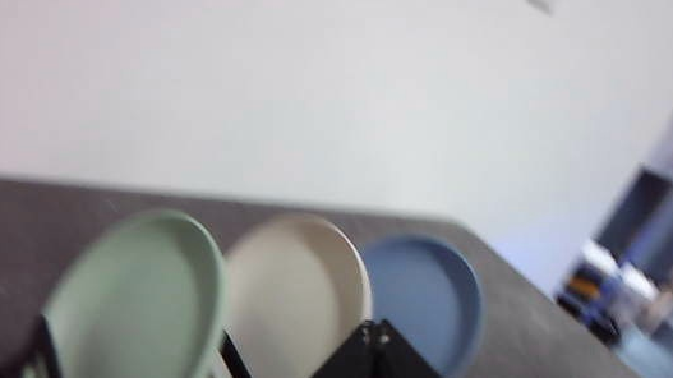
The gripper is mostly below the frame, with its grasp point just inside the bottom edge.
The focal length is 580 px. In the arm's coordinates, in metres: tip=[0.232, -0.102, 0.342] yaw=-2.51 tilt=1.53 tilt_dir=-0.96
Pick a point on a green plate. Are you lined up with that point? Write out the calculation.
Green plate: pixel (128, 331)
Where the gripper would land if lowered straight down: below the picture
Gap right in the picture ≈ -0.107 m
Gap up in the picture ≈ 0.286 m
Picture right, in the arm's axes = (cos(yaw), sin(yaw)) = (cos(-2.51), sin(-2.51)) = (-0.807, -0.590)
Picture up, in the arm's axes = (-sin(yaw), cos(yaw)) = (0.590, -0.807)
Move = gap right × picture right + gap up × picture up = -0.107 × (-0.807, -0.590) + 0.286 × (0.590, -0.807) = (0.255, -0.168) m
New position = tip + move = (0.232, -0.102) + (0.255, -0.168) = (0.487, -0.270) m
Length of the move = √(0.255² + (-0.168)²) = 0.305 m
Lined up (within 0.02 m)? 0.305 ≥ 0.02, so no
